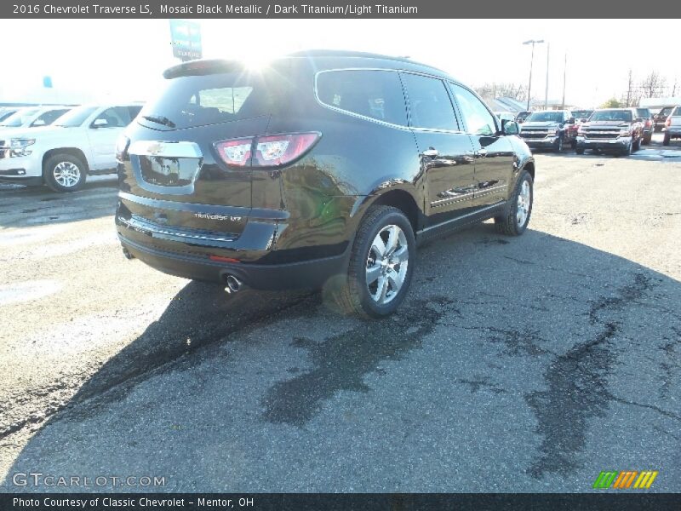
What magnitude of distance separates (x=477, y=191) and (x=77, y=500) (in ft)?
13.6

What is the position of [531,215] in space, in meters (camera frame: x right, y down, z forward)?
(2.95, -0.61, 7.56)

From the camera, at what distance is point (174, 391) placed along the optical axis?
8.91ft

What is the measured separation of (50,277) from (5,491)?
3.08m

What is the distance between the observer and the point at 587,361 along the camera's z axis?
3057 millimetres

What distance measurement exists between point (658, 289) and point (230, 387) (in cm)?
373

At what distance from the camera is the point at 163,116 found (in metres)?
3.29

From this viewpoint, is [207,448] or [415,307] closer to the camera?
[207,448]

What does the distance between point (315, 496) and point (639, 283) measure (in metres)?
3.79

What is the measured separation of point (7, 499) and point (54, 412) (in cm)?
58

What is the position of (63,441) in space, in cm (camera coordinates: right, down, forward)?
(-131, 88, 231)

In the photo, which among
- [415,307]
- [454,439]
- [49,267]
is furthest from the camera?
[49,267]

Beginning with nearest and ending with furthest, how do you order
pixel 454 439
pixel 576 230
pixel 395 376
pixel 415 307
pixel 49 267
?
pixel 454 439 < pixel 395 376 < pixel 415 307 < pixel 49 267 < pixel 576 230

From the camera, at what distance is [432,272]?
15.6 ft

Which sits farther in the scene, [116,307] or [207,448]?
[116,307]

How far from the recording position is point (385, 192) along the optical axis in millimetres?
3473

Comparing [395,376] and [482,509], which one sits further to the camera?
[395,376]

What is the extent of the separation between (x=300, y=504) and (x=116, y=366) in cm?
160

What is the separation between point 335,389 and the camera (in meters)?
2.72

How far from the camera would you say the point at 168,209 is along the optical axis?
10.2ft

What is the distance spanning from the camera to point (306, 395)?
2.67m

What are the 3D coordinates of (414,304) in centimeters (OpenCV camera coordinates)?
(60, 40, 398)

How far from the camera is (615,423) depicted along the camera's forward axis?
245cm
